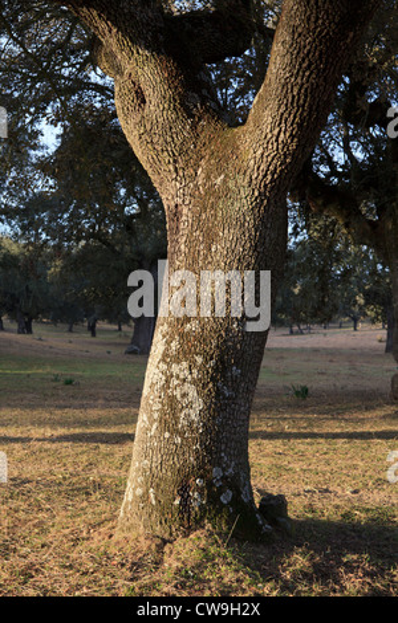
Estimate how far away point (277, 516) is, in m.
3.863
